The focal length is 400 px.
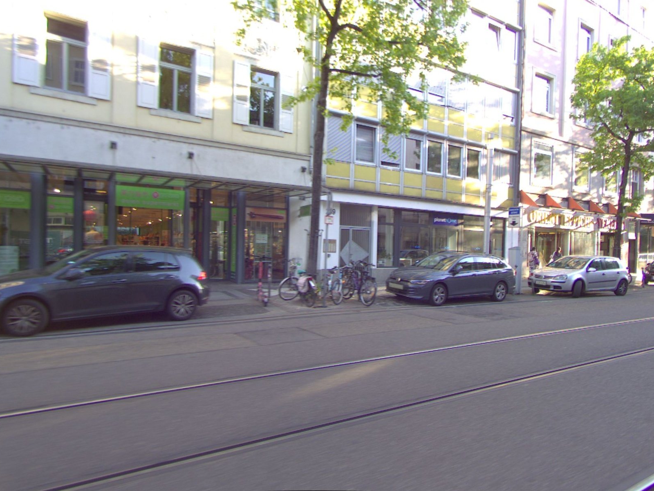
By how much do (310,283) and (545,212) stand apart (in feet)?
62.5

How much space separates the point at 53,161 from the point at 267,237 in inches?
278

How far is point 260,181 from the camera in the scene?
40.7 ft

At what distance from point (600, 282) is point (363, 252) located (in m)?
8.92

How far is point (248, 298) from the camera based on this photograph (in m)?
10.5

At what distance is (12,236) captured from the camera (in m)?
14.2

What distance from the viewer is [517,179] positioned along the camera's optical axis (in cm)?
2188

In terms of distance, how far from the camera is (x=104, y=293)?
7.31 metres

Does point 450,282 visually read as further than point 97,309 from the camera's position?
Yes

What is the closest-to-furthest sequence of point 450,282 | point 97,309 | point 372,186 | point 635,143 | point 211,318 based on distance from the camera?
point 97,309, point 211,318, point 450,282, point 372,186, point 635,143

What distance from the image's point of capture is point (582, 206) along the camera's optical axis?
83.5ft

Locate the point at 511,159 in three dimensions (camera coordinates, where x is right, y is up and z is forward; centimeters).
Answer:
(977, 437, 2161)

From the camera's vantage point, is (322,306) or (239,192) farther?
(239,192)

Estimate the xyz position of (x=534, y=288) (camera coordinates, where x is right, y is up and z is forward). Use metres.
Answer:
(8.12, -1.61, 16.02)

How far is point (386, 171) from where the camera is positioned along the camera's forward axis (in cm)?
1712

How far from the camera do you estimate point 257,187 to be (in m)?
12.9

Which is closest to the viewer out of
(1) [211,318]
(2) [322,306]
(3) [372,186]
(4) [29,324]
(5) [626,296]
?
(4) [29,324]

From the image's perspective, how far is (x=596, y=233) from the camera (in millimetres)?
28779

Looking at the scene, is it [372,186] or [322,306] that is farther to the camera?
[372,186]

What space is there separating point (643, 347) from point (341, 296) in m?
6.74

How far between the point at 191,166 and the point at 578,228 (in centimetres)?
2393

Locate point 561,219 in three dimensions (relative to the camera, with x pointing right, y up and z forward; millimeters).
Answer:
(13885, 1447, 24194)

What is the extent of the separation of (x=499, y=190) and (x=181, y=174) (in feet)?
53.7
